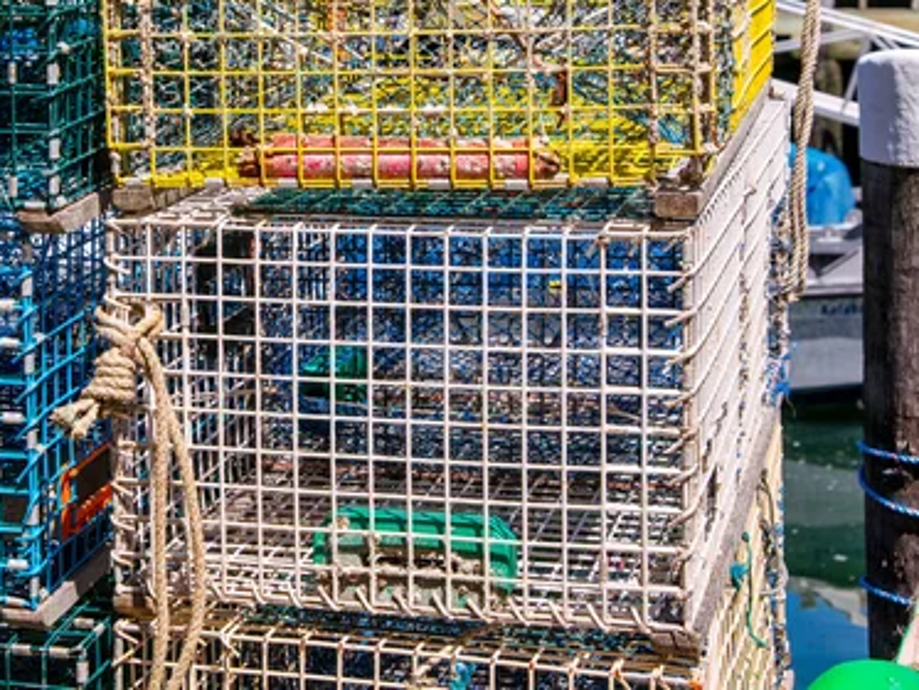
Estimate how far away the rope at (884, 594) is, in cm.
514.8
